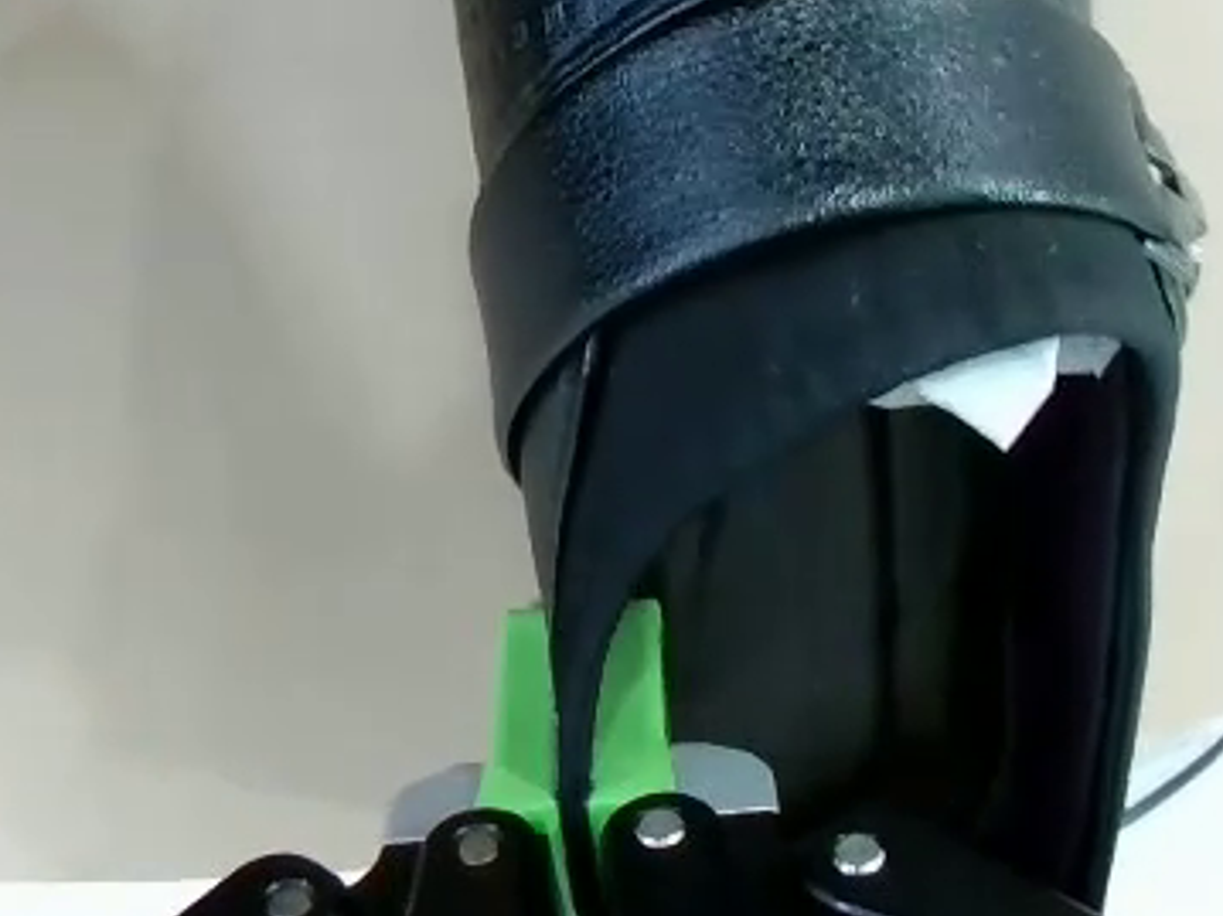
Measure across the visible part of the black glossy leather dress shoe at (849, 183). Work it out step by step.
Physical size ≈ 6.6 cm
Endpoints: (474, 239), (1155, 139)
Apparent size = √((1155 - 474)² + (239 - 139)²) = 688 px
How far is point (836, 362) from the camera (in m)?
0.094
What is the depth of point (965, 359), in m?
0.093
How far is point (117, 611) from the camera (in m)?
0.207
